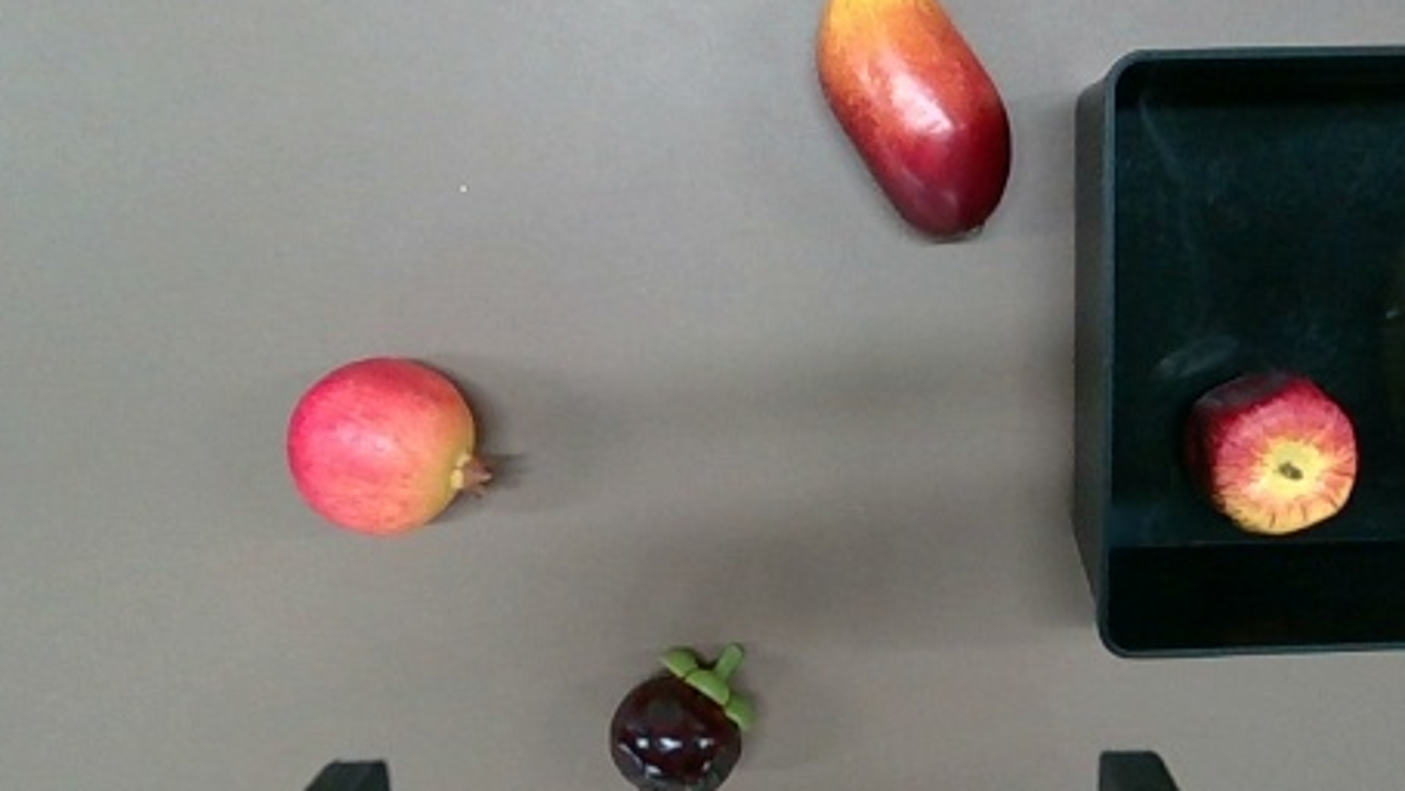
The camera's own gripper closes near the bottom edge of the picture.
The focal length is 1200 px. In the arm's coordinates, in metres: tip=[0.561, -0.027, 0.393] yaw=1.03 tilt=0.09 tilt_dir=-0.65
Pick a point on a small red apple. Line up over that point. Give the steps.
Small red apple: pixel (1273, 455)
Where the gripper would land: (814, 310)
Error right in the image ≈ 0.195 m
Error up in the image ≈ -0.056 m
Image right, in the arm's axes = (cos(yaw), sin(yaw)) = (cos(1.03), sin(1.03)) = (0.515, 0.857)
Image up, in the arm's axes = (-sin(yaw), cos(yaw)) = (-0.857, 0.515)
Move = error right · image right + error up · image up = 0.195 · (0.515, 0.857) + (-0.056) · (-0.857, 0.515) = (0.148, 0.138) m
Target = tip + move = (0.561, -0.027) + (0.148, 0.138) = (0.709, 0.111) m
Length of the move = √(0.148² + 0.138²) = 0.202 m
Lined up before the move (within 0.02 m)? 0.202 ≥ 0.02, so no
